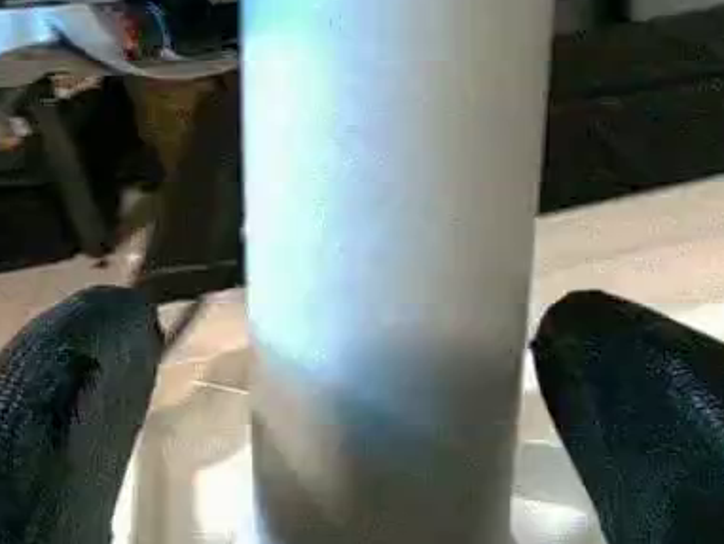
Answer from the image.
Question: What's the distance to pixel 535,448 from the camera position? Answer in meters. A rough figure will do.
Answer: It's 0.33 meters away.

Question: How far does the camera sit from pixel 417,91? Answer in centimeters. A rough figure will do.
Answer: It's 8 centimeters away.

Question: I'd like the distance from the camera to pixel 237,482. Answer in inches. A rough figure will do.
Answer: The camera is 14 inches from pixel 237,482.

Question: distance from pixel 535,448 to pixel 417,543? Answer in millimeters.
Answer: ~253 millimeters

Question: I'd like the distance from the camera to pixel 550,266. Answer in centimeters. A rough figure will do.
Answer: Close to 44 centimeters.

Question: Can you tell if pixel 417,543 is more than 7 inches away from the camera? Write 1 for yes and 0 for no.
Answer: 0

